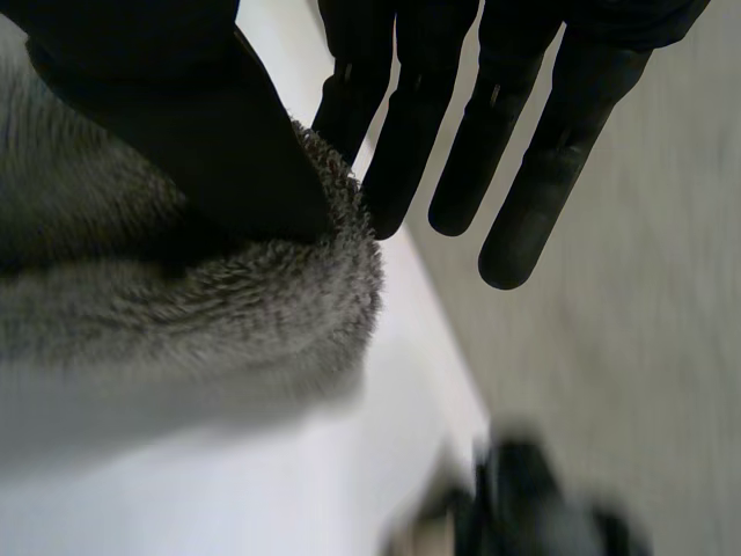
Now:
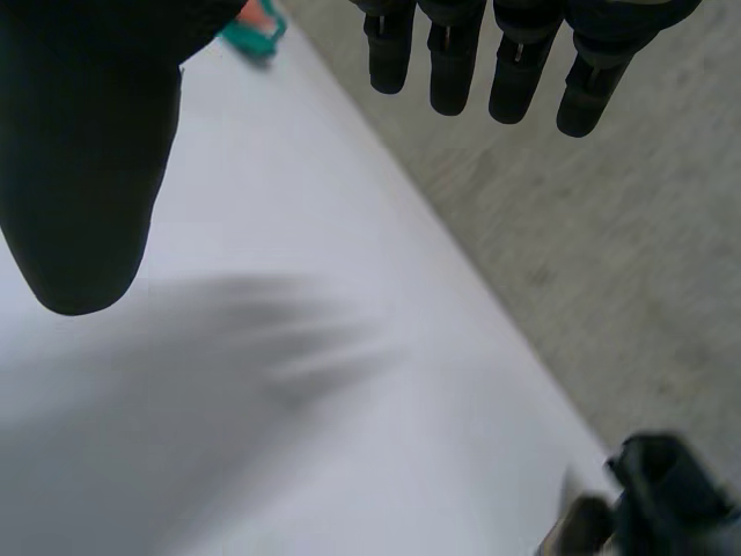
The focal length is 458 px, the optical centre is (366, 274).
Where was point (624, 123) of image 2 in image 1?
hidden
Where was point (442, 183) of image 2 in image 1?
hidden
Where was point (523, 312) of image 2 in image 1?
[450, 297]
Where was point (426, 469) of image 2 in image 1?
[304, 456]
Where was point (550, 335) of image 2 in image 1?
[470, 323]
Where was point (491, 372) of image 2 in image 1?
[400, 357]
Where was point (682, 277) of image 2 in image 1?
[597, 294]
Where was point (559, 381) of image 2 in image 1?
[469, 367]
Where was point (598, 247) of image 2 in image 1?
hidden
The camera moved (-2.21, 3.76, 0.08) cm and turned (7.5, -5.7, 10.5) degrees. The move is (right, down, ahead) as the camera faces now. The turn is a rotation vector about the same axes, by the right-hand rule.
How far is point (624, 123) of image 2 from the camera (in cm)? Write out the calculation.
Match in image 1: hidden, so can't triangulate
Depth ≈ 59.2 cm
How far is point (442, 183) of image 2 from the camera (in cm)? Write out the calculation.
Match in image 1: hidden, so can't triangulate
Depth ≈ 71.8 cm
